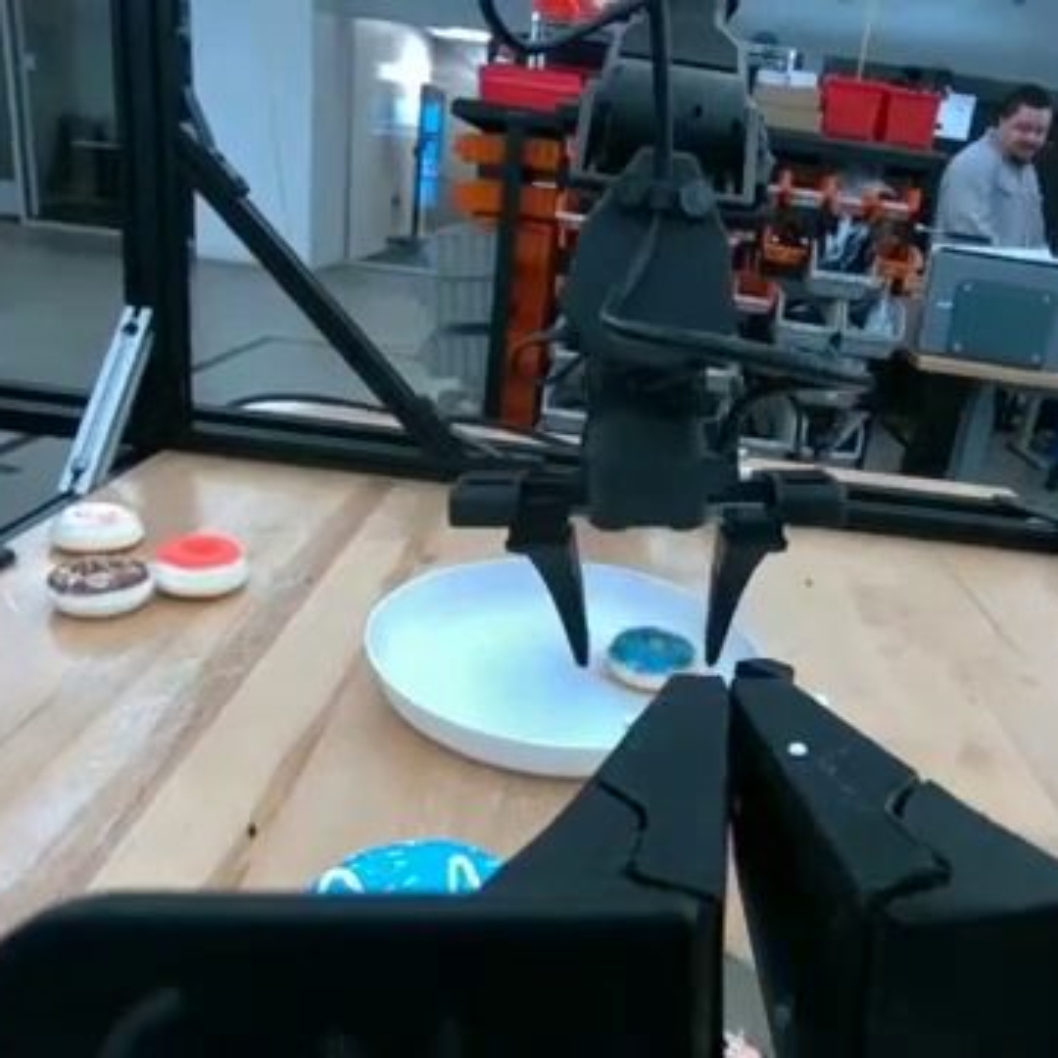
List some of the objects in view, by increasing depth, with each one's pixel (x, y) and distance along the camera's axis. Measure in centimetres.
1. white plate: [477, 659]; 47.1 cm
2. chocolate frosted donut: [89, 586]; 47.8 cm
3. white frosted donut: [201, 565]; 51.0 cm
4. red frosted donut: [195, 551]; 51.9 cm
5. white frosted donut: [98, 527]; 54.7 cm
6. red plastic bin: [853, 107]; 209.5 cm
7. red plastic bin: [909, 119]; 210.0 cm
8. red plastic bin: [512, 86]; 255.9 cm

